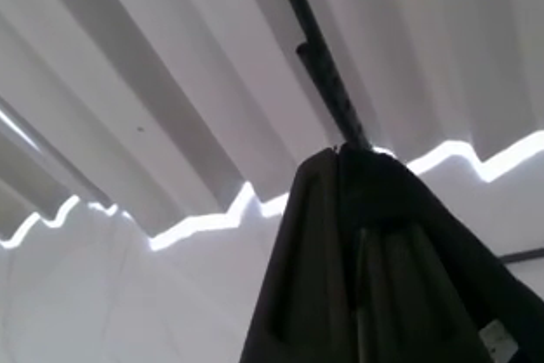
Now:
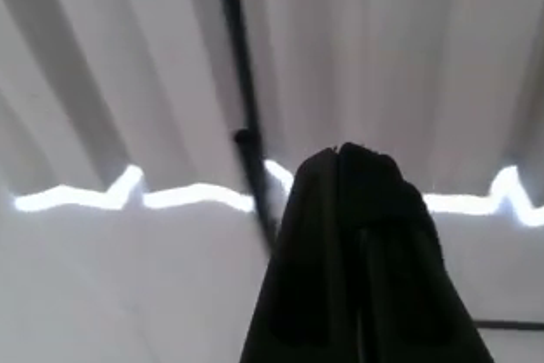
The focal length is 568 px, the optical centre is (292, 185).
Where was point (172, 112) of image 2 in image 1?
[265, 113]
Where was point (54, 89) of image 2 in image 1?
[158, 118]
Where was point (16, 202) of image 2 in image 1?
[151, 242]
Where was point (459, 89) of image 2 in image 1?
[536, 1]
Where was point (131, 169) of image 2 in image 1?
[245, 185]
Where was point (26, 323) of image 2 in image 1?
[178, 343]
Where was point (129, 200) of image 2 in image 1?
[246, 214]
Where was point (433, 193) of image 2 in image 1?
[542, 130]
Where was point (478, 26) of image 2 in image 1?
out of view
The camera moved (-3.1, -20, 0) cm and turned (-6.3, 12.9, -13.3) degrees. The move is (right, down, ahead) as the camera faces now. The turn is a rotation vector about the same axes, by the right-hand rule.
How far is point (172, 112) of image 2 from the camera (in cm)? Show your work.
In image 1: (265, 113)
Lens distortion: small
Corrected for the turn = (265, 113) rotated by (6.3, -12.9, 13.3) degrees = (158, 25)
Shift in y = 25 - 112 = -87 px
Pixels from centre = 25 - 185 = -160 px
Depth = (focal length * move down - pixels from centre * move ahead) / shift = (568 * (-20) - (-160) * 0) / (-87) = (-11360 - 0) / (-87) = -11360 / (-87) = 130.6 cm
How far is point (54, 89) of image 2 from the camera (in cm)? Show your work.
In image 1: (158, 118)
Lens distortion: small
Corrected for the turn = (158, 118) rotated by (6.3, -12.9, 13.3) degrees = (38, -3)
Shift in y = -3 - 89 = -92 px
Pixels from centre = -3 - 185 = -188 px
Depth = (focal length * move down - pixels from centre * move ahead) / shift = (568 * (-20) - (-188) * 0) / (-92) = (-11360 - 0) / (-92) = -11360 / (-92) = 123.5 cm
